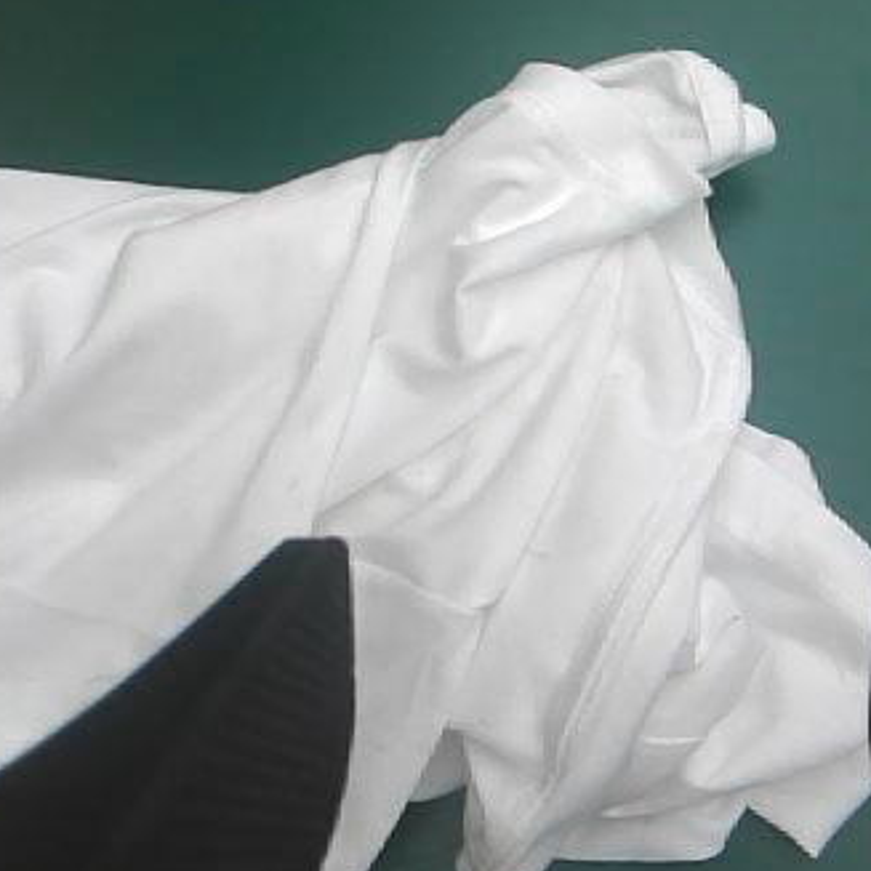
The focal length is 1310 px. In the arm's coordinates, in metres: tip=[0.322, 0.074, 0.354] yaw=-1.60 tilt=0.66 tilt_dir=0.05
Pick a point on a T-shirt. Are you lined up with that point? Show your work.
T-shirt: at (283, 403)
Going straight down, the gripper lands at: (651, 668)
Offset right in the image ≈ -0.106 m
Offset up in the image ≈ 0.072 m
Image right, in the arm's axes = (cos(yaw), sin(yaw)) = (cos(-1.60), sin(-1.60)) = (-0.029, -1.000)
Image up, in the arm's axes = (-sin(yaw), cos(yaw)) = (1.000, -0.029)
Move = offset right × image right + offset up × image up = -0.106 × (-0.029, -1.000) + 0.072 × (1.000, -0.029) = (0.075, 0.104) m
New position = tip + move = (0.322, 0.074) + (0.075, 0.104) = (0.397, 0.178) m
Length of the move = √(0.075² + 0.104²) = 0.128 m
Lined up (within 0.02 m)? 0.128 ≥ 0.02, so no
